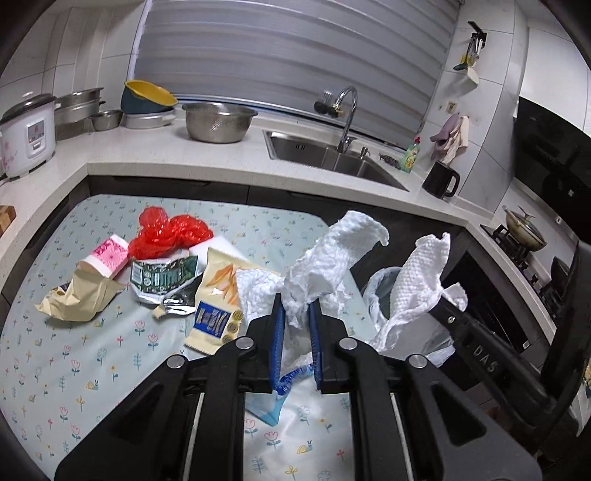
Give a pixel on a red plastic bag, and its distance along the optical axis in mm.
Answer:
(166, 237), 323 mm

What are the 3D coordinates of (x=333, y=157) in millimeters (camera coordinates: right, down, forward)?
(185, -411, 1069)

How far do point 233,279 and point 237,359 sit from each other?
23.3cm

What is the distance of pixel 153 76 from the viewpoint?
0.721 metres

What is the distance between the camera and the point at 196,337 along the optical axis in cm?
24.8

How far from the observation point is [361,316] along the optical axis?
0.365m

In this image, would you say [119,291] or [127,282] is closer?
[119,291]

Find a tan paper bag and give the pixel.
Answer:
(77, 300)

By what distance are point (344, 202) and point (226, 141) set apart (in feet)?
1.434

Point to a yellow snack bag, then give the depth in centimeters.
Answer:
(218, 303), 27.5 centimeters

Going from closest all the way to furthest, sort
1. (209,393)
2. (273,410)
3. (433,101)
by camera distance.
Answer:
(209,393) < (273,410) < (433,101)

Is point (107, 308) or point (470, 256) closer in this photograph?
point (107, 308)

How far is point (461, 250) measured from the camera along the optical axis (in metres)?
0.928

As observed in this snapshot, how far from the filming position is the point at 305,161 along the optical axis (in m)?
1.066

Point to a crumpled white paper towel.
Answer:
(325,266)

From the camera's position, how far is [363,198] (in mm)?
681

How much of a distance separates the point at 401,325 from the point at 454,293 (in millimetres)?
56

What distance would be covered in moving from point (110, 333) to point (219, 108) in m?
0.795

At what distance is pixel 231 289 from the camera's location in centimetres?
29.1

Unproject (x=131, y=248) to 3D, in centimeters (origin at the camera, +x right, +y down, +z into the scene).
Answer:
(-25.7, 1.3, 28.7)

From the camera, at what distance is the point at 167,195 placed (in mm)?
535
